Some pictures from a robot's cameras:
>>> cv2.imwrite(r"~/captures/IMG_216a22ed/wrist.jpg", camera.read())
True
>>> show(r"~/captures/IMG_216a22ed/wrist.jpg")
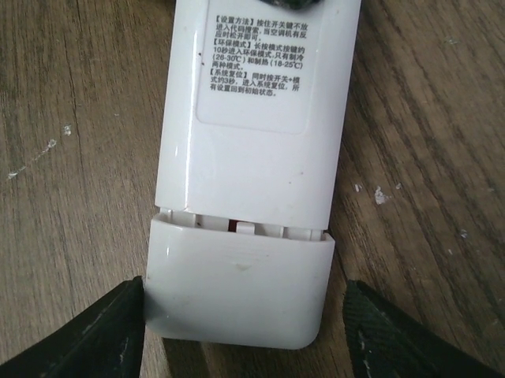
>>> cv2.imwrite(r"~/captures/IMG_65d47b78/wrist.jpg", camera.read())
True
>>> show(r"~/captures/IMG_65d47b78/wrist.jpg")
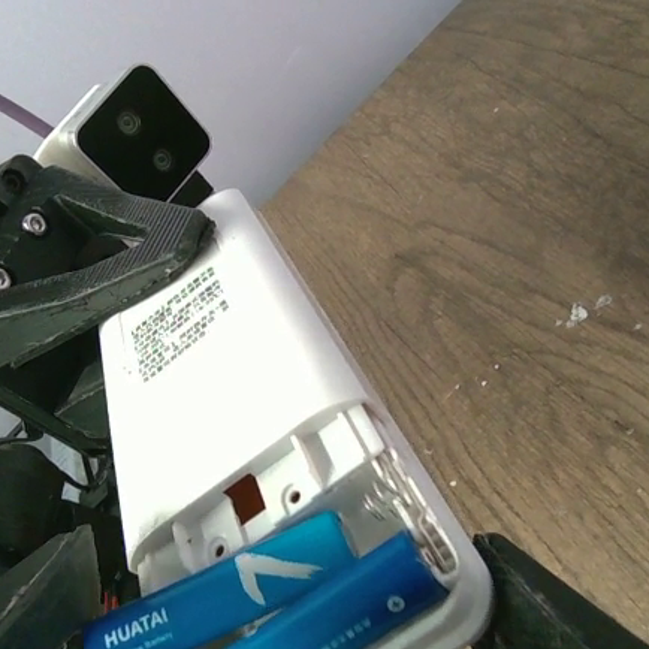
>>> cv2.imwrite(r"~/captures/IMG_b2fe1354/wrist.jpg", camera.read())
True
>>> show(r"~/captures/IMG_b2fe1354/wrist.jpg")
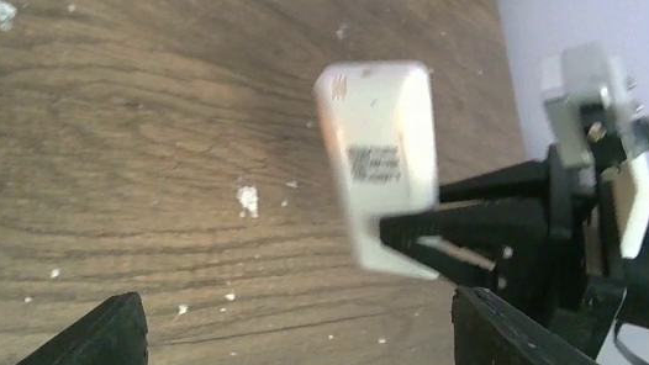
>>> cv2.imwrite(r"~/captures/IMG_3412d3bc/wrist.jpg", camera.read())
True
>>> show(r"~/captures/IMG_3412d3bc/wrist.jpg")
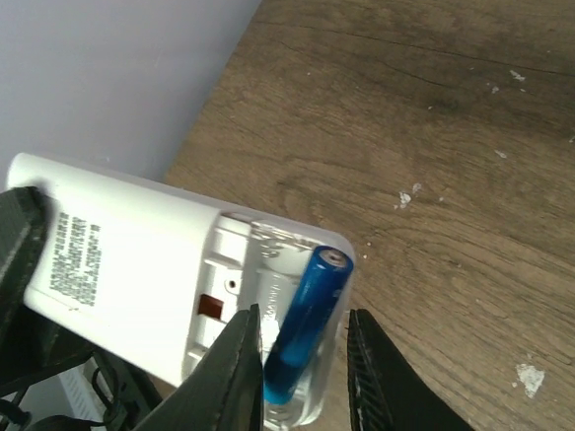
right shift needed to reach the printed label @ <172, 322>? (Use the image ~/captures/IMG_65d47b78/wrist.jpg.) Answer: no
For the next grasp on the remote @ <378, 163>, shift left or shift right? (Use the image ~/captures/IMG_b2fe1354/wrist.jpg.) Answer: Going by the photo, right.
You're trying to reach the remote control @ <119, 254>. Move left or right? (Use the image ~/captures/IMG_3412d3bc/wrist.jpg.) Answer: I'm going with left.
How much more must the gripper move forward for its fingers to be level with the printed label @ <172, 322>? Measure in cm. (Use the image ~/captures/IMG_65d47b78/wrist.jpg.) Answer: 5 centimeters forward.
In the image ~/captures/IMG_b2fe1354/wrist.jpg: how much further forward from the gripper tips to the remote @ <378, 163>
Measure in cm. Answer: 14 centimeters from the fingertips.
